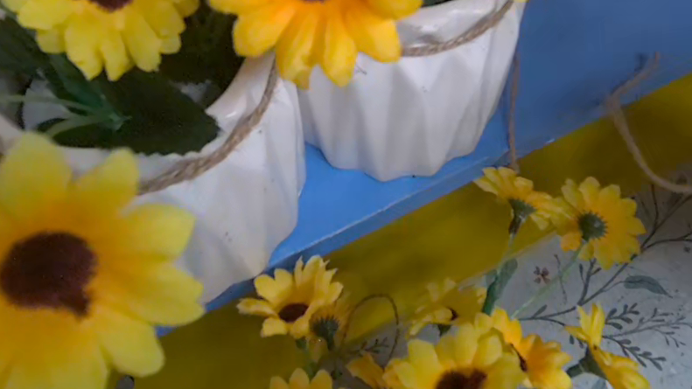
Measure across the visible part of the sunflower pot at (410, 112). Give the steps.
Actual size ≈ 7.9 cm
Edges: (321, 151), (517, 40)
Size in pixels = √((517 − 321)² + (151 − 40)²) = 225 px
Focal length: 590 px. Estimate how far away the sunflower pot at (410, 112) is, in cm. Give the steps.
Depth = focal length × actual size / size in pixels = 590 × 7.9 / 225 = 20.7 cm
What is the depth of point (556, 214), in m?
0.243
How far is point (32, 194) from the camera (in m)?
0.071
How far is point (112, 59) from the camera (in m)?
0.123
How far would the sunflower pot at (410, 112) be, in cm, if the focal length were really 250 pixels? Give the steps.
Depth = focal length × actual size / size in pixels = 250 × 7.9 / 225 = 8.8 cm
